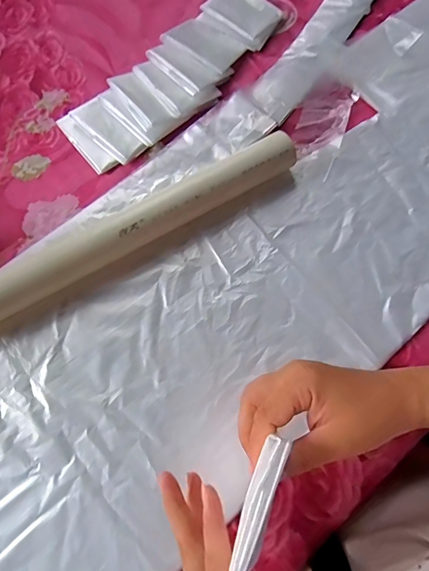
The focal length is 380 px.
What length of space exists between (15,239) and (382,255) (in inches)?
14.38

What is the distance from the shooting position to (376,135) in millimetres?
406

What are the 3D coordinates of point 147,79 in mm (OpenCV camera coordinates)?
(-76, -233, 421)

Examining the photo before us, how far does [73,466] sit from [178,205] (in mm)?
245

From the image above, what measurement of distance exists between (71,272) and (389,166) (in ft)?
1.11

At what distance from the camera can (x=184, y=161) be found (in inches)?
15.89

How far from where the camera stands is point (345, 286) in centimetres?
36.5

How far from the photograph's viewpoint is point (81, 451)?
1.067ft

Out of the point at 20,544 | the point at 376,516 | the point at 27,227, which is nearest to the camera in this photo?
the point at 20,544

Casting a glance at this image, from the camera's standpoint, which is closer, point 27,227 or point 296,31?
point 27,227

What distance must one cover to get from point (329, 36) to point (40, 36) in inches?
13.75

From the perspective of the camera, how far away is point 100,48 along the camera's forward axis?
449mm

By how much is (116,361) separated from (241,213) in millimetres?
190

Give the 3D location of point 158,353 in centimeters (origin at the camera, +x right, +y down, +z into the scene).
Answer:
(-5.2, 6.2, 35.0)

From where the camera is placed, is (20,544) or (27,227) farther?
(27,227)

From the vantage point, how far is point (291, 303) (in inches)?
14.31

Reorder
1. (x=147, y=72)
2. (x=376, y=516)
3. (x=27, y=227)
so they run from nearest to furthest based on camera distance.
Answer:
1. (x=376, y=516)
2. (x=27, y=227)
3. (x=147, y=72)

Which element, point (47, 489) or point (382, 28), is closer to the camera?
point (47, 489)

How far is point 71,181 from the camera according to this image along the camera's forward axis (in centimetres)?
40.0

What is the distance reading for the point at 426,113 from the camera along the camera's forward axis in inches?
16.14

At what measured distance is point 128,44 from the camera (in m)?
0.45

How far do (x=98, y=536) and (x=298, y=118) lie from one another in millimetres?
446

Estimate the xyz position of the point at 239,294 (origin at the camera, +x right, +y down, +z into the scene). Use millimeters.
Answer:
(24, 9, 365)
